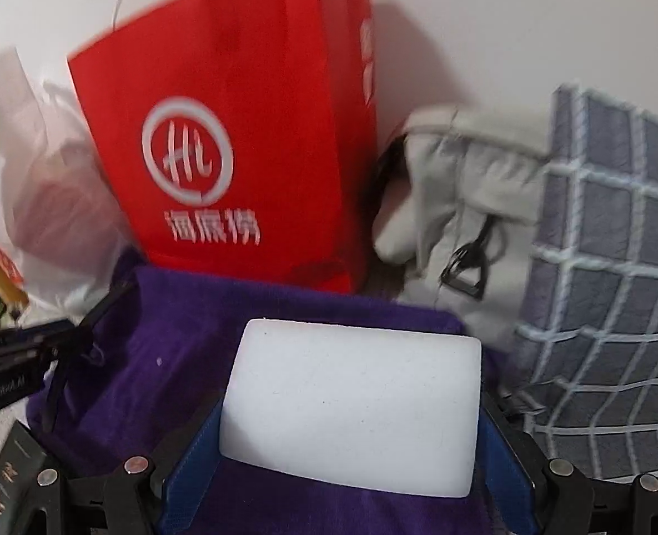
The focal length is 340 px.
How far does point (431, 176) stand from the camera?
21.2 cm

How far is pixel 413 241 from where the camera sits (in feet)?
0.83

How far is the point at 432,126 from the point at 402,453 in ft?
0.61

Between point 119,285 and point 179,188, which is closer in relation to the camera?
point 179,188

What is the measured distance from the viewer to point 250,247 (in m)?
0.27

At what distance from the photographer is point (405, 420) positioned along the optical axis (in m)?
0.09

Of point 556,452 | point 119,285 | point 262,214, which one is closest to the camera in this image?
point 556,452

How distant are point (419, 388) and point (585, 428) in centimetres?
19.3

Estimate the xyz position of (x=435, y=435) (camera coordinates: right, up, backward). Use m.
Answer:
(0.029, -0.046, -0.083)

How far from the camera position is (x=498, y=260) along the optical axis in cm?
21.0

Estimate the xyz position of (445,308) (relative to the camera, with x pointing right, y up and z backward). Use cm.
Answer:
(8.6, -3.0, -24.3)

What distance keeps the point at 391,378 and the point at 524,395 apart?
5.22 inches

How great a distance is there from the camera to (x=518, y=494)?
57mm

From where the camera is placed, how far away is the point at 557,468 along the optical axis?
0.186ft

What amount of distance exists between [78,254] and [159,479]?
33.6cm

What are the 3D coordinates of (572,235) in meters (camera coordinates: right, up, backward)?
(0.113, 0.018, -0.131)

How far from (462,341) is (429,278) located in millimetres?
152

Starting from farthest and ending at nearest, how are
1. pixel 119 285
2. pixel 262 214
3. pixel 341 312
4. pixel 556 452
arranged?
1. pixel 119 285
2. pixel 341 312
3. pixel 262 214
4. pixel 556 452

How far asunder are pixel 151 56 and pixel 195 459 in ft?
0.78

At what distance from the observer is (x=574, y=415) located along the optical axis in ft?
0.56

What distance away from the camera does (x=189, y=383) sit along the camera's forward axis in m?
0.26

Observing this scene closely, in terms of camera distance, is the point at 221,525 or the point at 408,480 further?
the point at 221,525

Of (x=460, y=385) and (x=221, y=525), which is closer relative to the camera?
(x=460, y=385)
